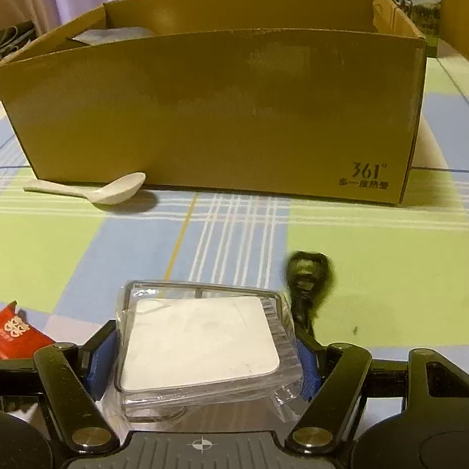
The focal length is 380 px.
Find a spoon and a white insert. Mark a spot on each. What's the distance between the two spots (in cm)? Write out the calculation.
Spoon: at (122, 188), depth: about 29.7 cm
White insert: at (181, 342), depth: about 12.1 cm
Difference in the image plane: about 9.2 cm
Depth difference = 29.7 - 12.1 = 17.6 cm
Straight-line distance = sqrt(difference in the image plane^2 + depth difference^2) = sqrt(9.2^2 + 17.6^2) = 19.9 cm
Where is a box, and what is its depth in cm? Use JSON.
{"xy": [284, 88], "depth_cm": 22.0}
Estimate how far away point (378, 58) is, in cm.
18.5
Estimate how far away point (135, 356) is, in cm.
11.7
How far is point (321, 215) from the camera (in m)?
0.27
